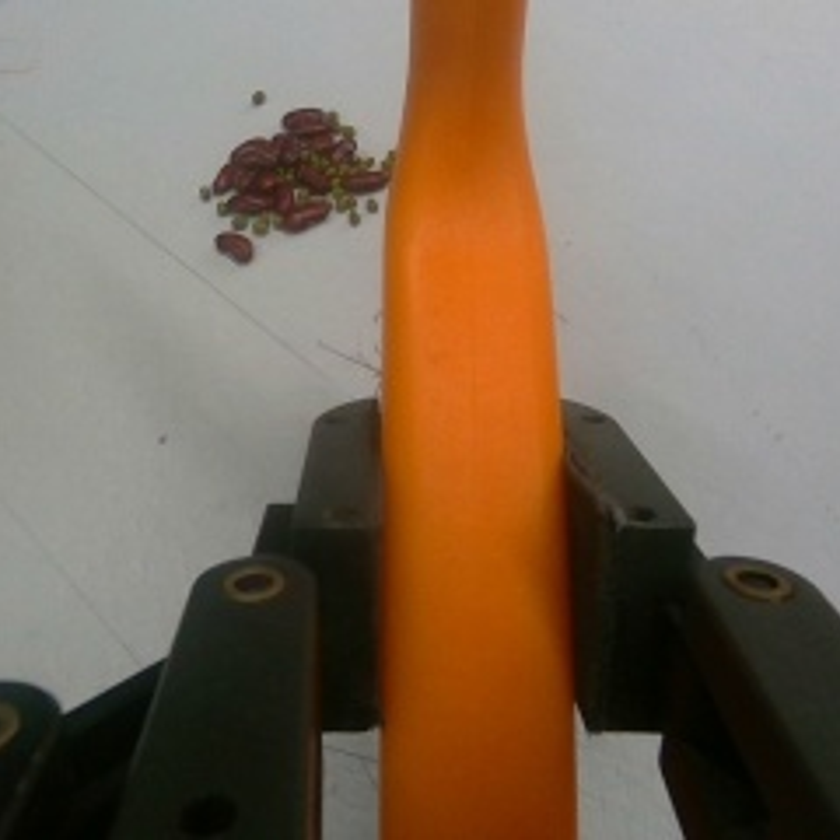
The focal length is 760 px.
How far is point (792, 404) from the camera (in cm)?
21.9
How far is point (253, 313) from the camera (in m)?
0.248
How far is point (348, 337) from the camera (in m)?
0.241
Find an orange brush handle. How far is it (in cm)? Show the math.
Position in the image: (477, 649)
Edge pixels: (386, 419), (558, 419)
Span in the image = 558 - 386 = 172 px
Physical span: about 2.0 cm
Depth = focal length * physical span / span in the image = 760 * 2.0 / 172 = 8.8 cm
